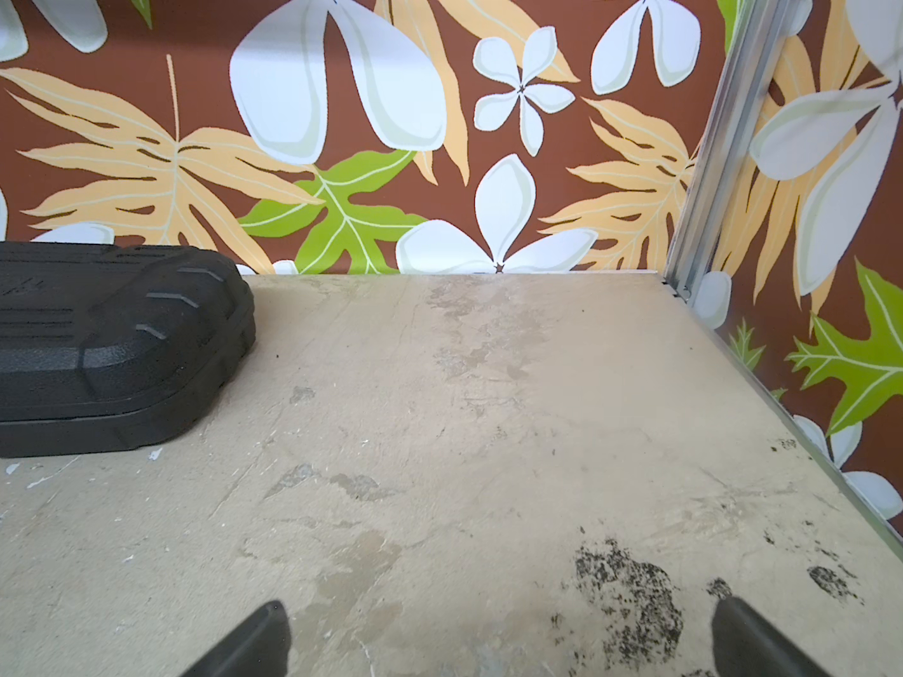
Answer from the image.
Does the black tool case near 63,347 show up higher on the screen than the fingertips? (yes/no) Yes
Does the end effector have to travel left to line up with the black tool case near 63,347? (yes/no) Yes
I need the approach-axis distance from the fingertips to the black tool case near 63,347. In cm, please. 13.8
